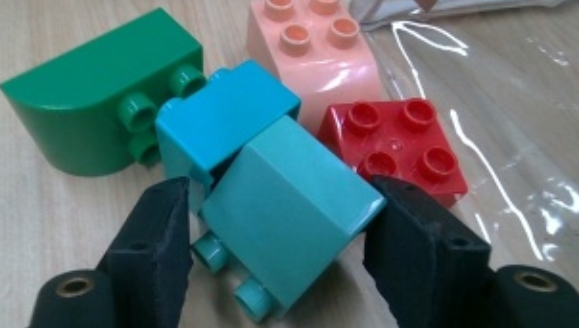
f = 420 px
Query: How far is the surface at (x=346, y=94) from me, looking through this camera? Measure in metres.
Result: roughly 0.127m
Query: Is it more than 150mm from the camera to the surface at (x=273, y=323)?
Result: no
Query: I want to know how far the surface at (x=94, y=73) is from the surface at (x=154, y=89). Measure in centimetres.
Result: roughly 1.5cm
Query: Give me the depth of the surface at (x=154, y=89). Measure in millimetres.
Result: roughly 106mm
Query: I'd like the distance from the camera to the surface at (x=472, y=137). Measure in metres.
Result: roughly 0.149m
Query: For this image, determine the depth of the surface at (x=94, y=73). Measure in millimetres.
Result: roughly 100mm
